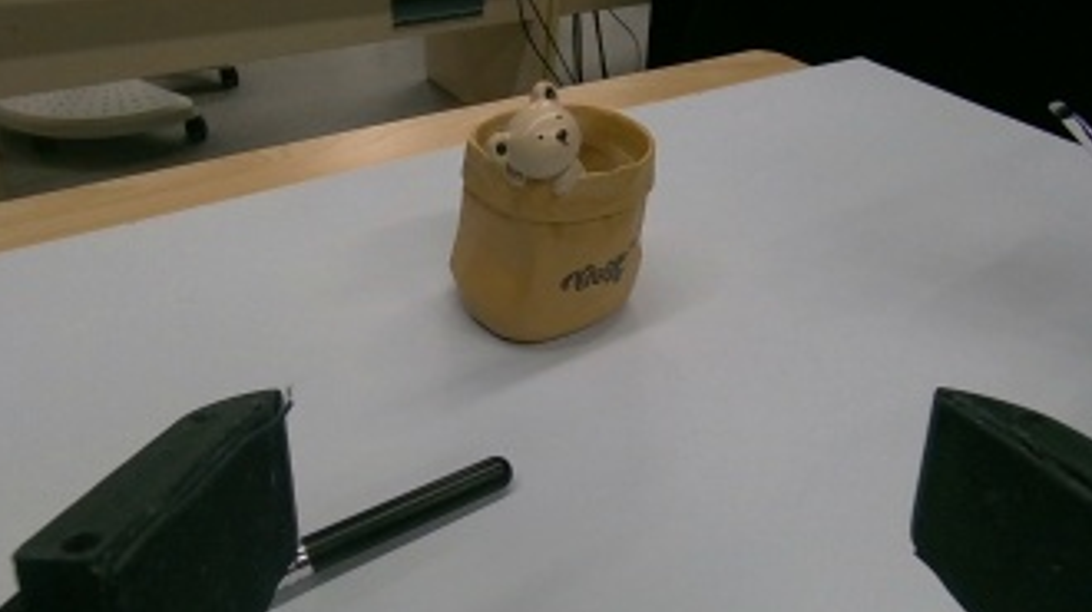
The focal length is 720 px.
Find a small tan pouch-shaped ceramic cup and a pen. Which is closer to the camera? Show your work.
Small tan pouch-shaped ceramic cup: at (547, 253), depth ≈ 28.2 cm
Pen: at (435, 501), depth ≈ 23.8 cm
Compare the depths: 23.8 < 28.2
Closer: pen
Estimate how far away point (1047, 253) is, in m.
0.397
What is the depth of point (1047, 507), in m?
0.072
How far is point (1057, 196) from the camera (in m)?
0.450
